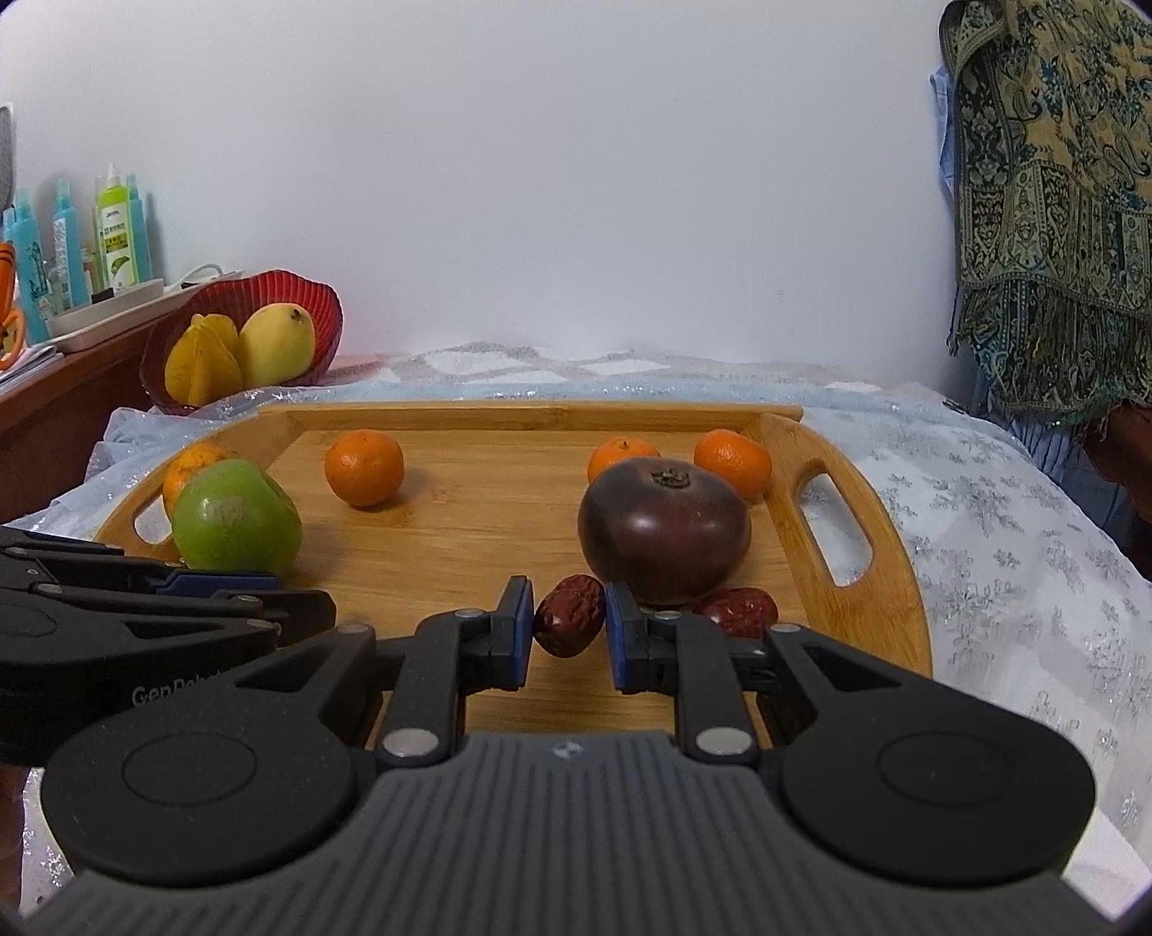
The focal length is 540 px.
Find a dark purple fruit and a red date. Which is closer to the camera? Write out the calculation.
Dark purple fruit: at (666, 528), depth ~ 17.9 cm
Red date: at (569, 618), depth ~ 13.4 cm
Compare the depths: 13.4 < 17.9
Closer to the camera: red date
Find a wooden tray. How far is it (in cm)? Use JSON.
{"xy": [486, 505], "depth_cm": 26.6}
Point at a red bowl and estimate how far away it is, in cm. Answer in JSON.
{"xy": [237, 300], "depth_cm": 50.6}
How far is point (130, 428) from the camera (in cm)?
35.9
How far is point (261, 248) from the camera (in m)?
0.614
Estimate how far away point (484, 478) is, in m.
0.289
